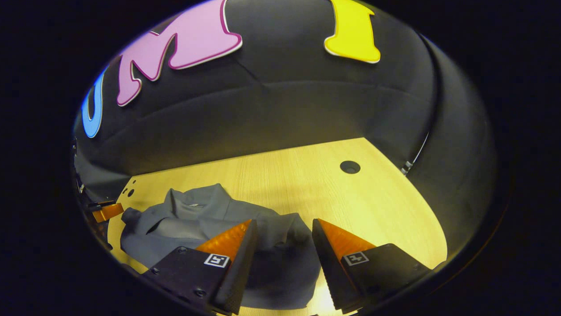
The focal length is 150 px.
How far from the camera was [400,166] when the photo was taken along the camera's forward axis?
1.572ft

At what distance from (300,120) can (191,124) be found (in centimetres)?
27.5

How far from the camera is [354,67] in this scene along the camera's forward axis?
24.5cm

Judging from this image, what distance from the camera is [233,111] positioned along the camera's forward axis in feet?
0.973

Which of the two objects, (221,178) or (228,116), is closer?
(228,116)

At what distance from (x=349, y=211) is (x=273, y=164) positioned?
0.789ft

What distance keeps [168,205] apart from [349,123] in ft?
1.940

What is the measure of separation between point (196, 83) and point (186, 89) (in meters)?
0.027

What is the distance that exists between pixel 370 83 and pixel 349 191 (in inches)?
12.91

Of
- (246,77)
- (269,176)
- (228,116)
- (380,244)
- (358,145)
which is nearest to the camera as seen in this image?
(380,244)

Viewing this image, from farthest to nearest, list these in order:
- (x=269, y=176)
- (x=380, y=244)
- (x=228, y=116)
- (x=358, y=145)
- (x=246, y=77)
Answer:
(x=358, y=145) → (x=269, y=176) → (x=228, y=116) → (x=246, y=77) → (x=380, y=244)

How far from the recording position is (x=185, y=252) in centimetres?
5.9

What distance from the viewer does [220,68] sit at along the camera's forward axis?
207mm

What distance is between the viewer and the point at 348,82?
0.281 m

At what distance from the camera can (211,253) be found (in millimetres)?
72

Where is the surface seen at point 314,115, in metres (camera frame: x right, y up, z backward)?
(0.087, 0.126, -0.350)

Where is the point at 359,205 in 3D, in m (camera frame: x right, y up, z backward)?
(0.162, -0.110, -0.247)

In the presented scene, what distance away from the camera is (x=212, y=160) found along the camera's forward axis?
418 mm

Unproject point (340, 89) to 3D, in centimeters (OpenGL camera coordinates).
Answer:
(14.7, 19.4, -29.3)

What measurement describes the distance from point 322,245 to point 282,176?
0.854 feet

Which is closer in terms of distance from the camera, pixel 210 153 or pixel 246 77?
pixel 246 77

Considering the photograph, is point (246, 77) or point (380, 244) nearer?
point (380, 244)

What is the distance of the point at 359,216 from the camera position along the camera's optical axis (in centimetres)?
22.5
